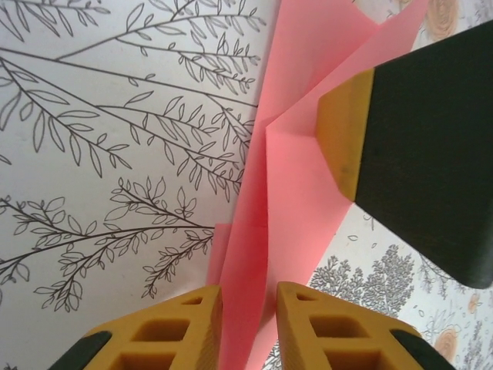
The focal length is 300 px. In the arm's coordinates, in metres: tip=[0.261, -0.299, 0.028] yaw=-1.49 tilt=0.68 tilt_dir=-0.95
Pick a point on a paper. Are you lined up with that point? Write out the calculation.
Paper: pixel (291, 184)
Going straight down, the gripper lands at: (221, 278)
Offset right in the picture ≈ 0.032 m
Offset up in the picture ≈ 0.032 m
Picture right, in the arm's axes = (cos(yaw), sin(yaw)) = (cos(-1.49), sin(-1.49)) = (0.081, -0.997)
Picture up, in the arm's axes = (-sin(yaw), cos(yaw)) = (0.997, 0.081)
Move = offset right · picture right + offset up · picture up = 0.032 · (0.081, -0.997) + 0.032 · (0.997, 0.081) = (0.034, -0.029) m
New position = tip + move = (0.261, -0.299) + (0.034, -0.029) = (0.295, -0.328) m
Length of the move = √(0.034² + (-0.029)²) = 0.045 m
Lined up (within 0.02 m)? 0.045 ≥ 0.02, so no
